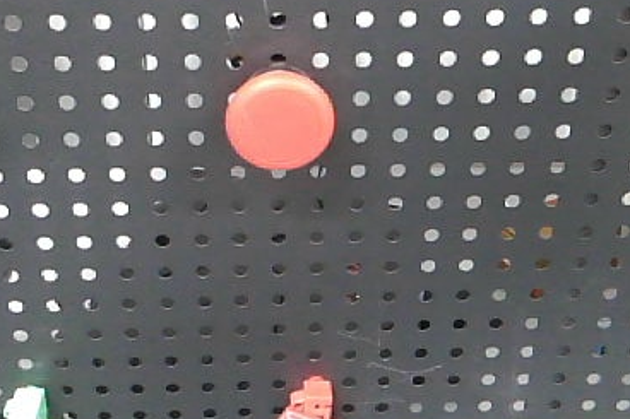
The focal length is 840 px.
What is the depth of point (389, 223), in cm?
34.4
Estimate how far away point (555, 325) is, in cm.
37.3
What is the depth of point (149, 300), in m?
0.358
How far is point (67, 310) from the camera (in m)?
0.359
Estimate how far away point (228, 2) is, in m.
0.301
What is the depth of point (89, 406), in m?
0.384
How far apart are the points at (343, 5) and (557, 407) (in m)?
0.223
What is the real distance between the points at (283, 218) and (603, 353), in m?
0.163
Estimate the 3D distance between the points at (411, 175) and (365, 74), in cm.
4.8
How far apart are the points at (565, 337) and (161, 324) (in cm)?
17.9
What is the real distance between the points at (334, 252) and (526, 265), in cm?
8.3
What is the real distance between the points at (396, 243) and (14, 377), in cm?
18.0
